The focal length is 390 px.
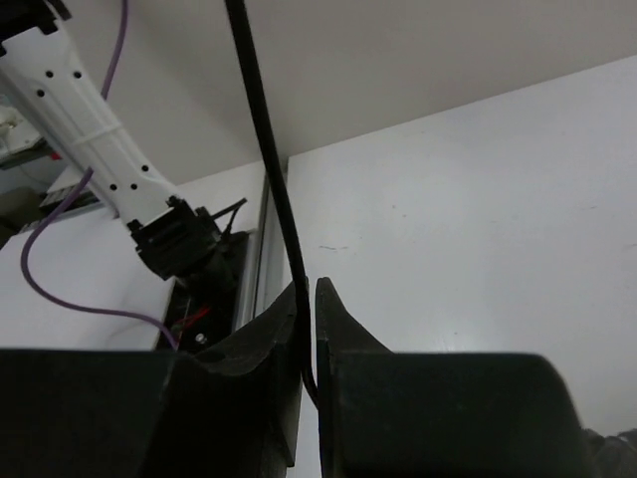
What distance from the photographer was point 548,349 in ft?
1.13

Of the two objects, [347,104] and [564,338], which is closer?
[564,338]

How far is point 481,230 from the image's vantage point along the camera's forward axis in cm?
46.3

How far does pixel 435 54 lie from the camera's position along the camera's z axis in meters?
0.61

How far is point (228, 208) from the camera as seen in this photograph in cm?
60.5

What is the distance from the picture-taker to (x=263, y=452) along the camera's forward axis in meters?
0.06

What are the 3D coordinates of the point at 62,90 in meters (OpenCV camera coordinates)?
(-0.241, -0.133, 0.351)

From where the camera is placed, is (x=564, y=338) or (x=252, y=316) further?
(x=252, y=316)

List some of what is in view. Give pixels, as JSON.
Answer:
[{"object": "thin black cable", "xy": [261, 130]}]

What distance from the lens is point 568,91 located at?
60.6 centimetres

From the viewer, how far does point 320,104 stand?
2.149ft

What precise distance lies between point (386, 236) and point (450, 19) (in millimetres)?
347

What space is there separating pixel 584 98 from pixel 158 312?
0.69 m

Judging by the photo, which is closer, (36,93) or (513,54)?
(36,93)

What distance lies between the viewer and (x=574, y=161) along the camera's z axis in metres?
0.50

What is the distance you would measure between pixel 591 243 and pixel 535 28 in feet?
1.24

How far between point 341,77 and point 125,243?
46.4 centimetres

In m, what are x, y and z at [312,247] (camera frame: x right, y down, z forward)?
(-0.021, 0.015, 0.533)
